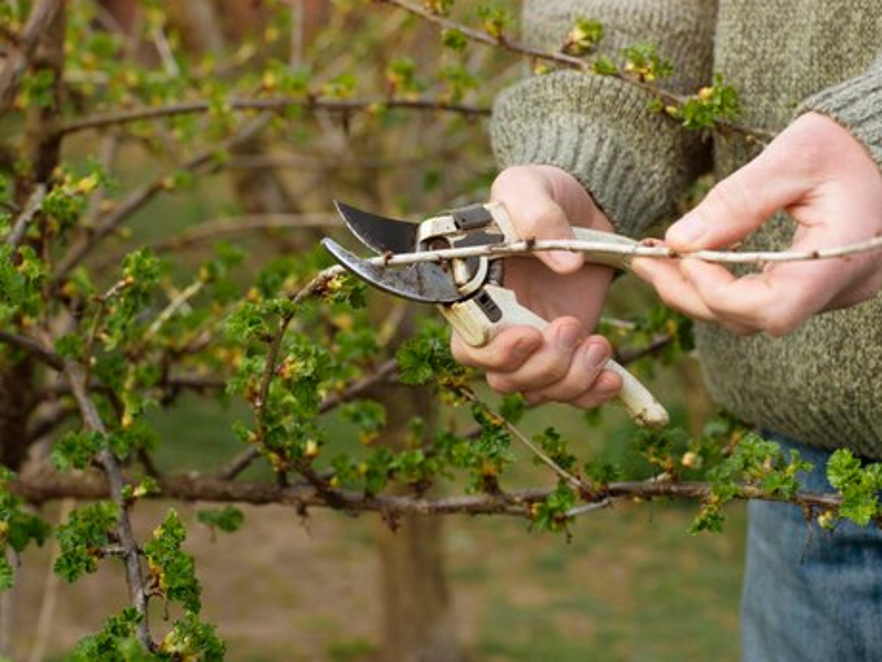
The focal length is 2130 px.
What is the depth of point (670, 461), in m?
1.170
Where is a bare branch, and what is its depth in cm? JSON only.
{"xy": [723, 254], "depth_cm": 93.2}
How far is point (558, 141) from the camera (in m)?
1.184
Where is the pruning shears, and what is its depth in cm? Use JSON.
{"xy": [468, 279], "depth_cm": 105.8}
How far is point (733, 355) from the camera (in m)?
1.258
